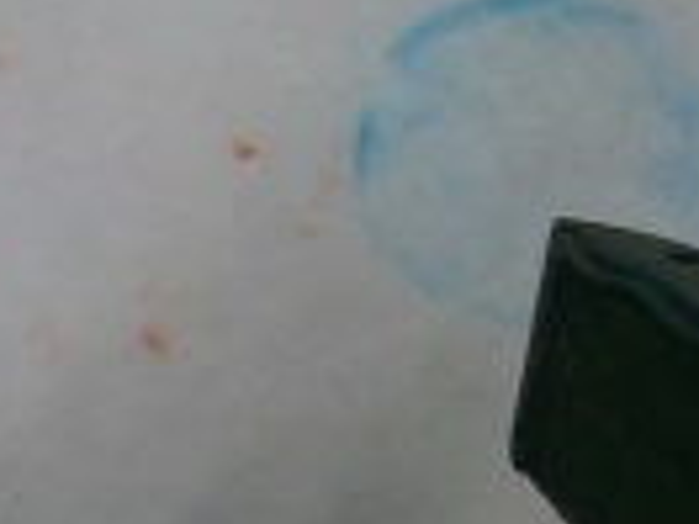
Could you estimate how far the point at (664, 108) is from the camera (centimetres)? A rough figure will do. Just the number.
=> 15
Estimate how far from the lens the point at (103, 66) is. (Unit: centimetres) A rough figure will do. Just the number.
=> 16
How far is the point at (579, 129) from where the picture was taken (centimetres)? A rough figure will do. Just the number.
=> 15
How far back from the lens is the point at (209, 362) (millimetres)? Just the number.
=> 141
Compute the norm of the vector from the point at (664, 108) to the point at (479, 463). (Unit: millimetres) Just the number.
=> 51
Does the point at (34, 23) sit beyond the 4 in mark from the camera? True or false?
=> True.
